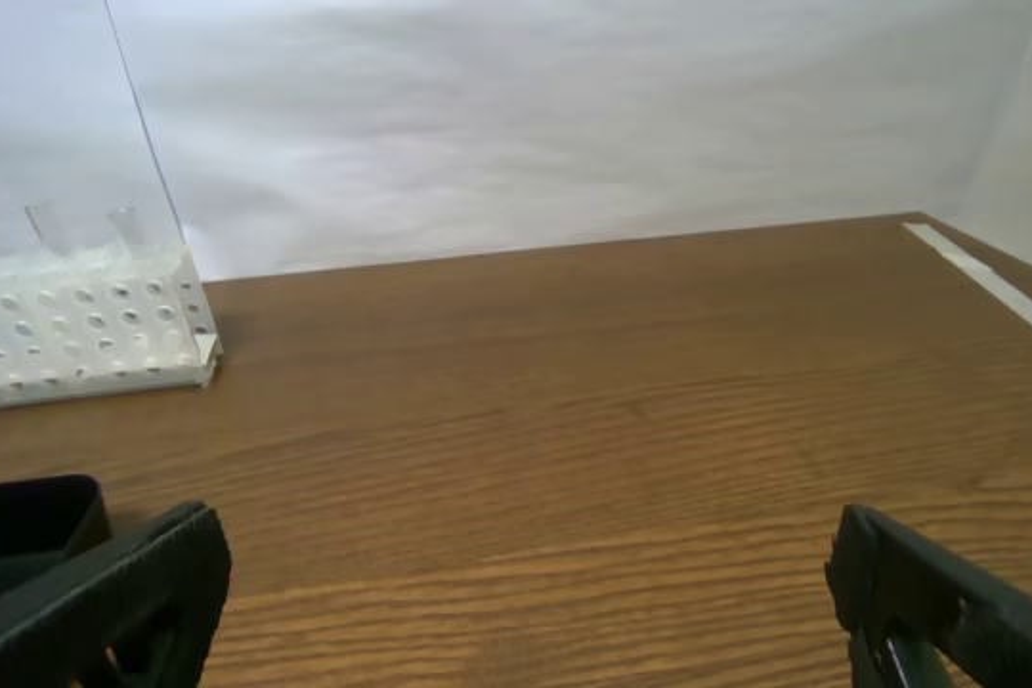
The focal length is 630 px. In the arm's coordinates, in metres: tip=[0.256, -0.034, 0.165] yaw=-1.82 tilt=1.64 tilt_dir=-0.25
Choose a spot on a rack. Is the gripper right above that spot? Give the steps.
Rack: pixel (62, 333)
Where the gripper would land: below the image
Gap right in the image ≈ -0.337 m
Gap up in the image ≈ 0.274 m
Image right, in the arm's axes = (cos(yaw), sin(yaw)) = (cos(-1.82), sin(-1.82)) = (-0.247, -0.969)
Image up, in the arm's axes = (-sin(yaw), cos(yaw)) = (0.969, -0.247)
Move = gap right × image right + gap up × image up = -0.337 × (-0.247, -0.969) + 0.274 × (0.969, -0.247) = (0.349, 0.259) m
New position = tip + move = (0.256, -0.034) + (0.349, 0.259) = (0.605, 0.225) m
Length of the move = √(0.349² + 0.259²) = 0.435 m
Lined up (within 0.02 m)? 0.435 ≥ 0.02, so no
